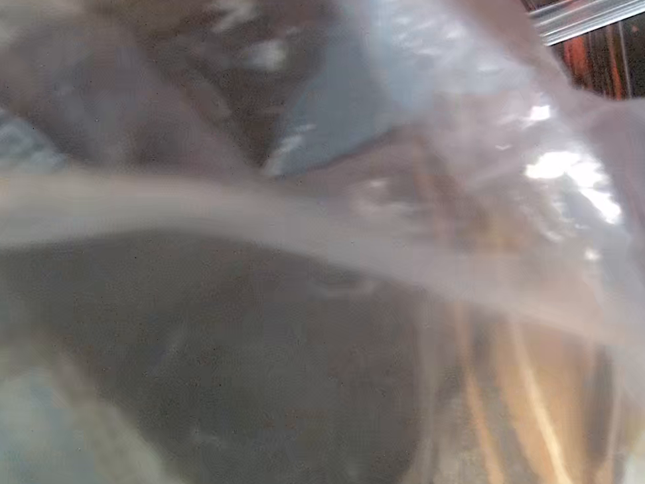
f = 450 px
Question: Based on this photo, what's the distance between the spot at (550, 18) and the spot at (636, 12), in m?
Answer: Roughly 0.113 m in a straight line.

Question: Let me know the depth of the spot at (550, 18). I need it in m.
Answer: The camera is 0.623 m from the spot at (550, 18).

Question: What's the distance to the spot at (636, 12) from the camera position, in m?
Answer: The depth is 0.559 m.

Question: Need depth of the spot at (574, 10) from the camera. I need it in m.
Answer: About 0.600 m from the camera.

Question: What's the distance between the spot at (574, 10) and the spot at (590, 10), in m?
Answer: It comes to 0.021 m.

